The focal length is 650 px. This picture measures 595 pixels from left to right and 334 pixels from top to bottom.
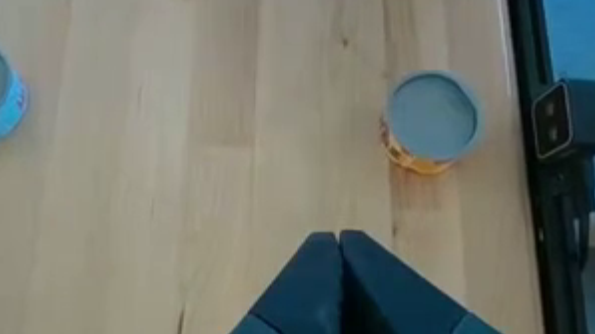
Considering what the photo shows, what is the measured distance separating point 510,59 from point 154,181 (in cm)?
27.8

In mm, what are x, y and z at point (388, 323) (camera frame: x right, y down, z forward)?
(10, 18, 74)

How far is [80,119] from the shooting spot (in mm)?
452

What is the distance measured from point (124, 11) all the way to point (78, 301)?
21.6 cm

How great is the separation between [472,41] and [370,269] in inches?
17.10

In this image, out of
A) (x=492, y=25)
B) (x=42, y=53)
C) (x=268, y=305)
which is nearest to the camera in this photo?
(x=268, y=305)

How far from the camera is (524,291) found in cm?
43.6

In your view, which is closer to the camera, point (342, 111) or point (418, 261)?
point (418, 261)

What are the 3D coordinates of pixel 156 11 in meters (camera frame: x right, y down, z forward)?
(-0.107, -0.118, 0.483)

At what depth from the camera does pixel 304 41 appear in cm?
48.3

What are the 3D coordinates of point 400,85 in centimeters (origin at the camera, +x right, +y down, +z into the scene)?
(6.9, -5.6, 44.0)

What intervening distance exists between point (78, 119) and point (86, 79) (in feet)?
0.104

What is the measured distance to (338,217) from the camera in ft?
1.452

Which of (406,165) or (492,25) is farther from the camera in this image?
(492,25)

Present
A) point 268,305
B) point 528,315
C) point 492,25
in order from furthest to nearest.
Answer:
point 492,25, point 528,315, point 268,305

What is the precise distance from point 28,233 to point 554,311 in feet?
1.150

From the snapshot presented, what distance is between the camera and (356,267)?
0.091 meters

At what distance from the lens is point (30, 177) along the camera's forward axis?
0.437m

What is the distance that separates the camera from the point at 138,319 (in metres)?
0.413

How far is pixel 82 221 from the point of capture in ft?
1.411

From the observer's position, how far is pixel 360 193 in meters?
0.449

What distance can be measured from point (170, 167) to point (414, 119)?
0.169 metres
